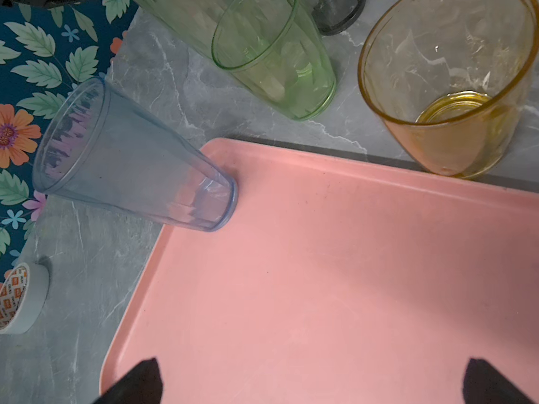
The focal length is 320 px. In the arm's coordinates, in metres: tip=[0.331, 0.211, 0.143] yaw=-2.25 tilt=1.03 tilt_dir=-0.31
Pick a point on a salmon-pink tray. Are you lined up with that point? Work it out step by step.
Salmon-pink tray: pixel (312, 319)
Going straight down, the gripper lands at: (411, 368)
Gap right in the image ≈ -0.067 m
Gap up in the image ≈ 0.031 m
Image right, in the arm's axes = (cos(yaw), sin(yaw)) = (cos(-2.25), sin(-2.25)) = (-0.628, -0.778)
Image up, in the arm's axes = (-sin(yaw), cos(yaw)) = (0.778, -0.628)
Move = gap right · image right + gap up · image up = -0.067 · (-0.628, -0.778) + 0.031 · (0.778, -0.628) = (0.066, 0.033) m
New position = tip + move = (0.331, 0.211) + (0.066, 0.033) = (0.397, 0.244) m
Length of the move = √(0.066² + 0.033²) = 0.074 m
Lined up (within 0.02 m)? 0.074 ≥ 0.02, so no
